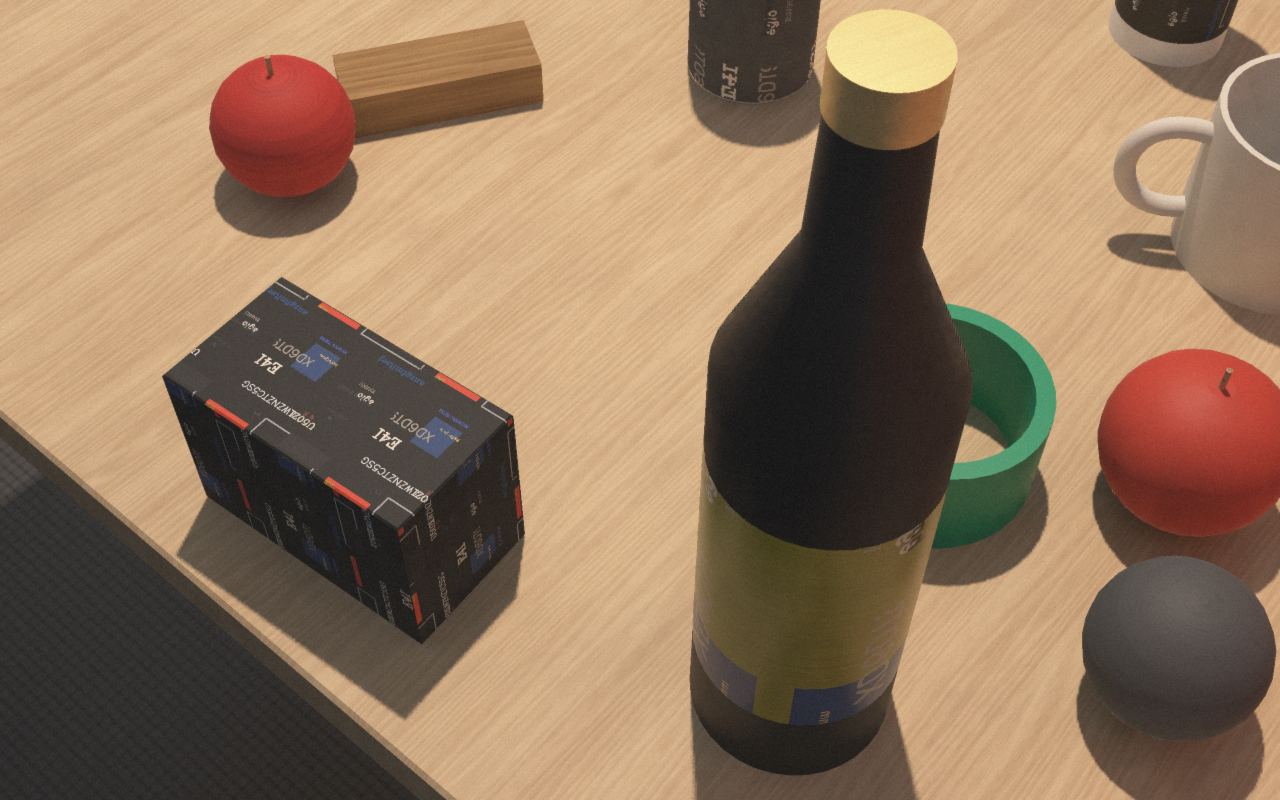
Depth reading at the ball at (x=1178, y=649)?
530mm
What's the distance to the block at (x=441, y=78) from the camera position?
773mm
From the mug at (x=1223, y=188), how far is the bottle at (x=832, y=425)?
353mm
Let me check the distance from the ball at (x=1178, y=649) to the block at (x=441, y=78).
447mm
